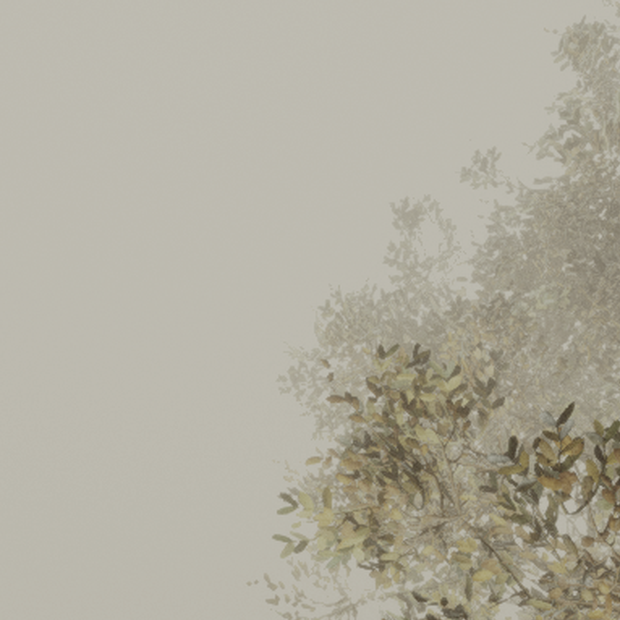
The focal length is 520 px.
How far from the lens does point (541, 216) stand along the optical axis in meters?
6.88

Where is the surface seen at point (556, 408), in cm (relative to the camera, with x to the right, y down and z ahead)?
(325, 133, 654)

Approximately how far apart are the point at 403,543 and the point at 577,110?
4701 millimetres

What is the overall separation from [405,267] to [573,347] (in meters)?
3.31

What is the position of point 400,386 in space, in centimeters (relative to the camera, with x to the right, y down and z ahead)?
(67, 57, 369)

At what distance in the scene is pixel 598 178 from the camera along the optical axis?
565cm

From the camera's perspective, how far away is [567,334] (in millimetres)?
7804

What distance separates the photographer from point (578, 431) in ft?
26.6

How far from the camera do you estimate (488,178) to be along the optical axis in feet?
26.8

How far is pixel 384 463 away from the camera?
3.81m

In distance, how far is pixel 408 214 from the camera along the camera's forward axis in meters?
8.88

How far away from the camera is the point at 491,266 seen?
8.49 metres

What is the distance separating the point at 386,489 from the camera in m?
3.65

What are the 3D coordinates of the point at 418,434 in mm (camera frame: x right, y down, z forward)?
(783, 907, 3590)
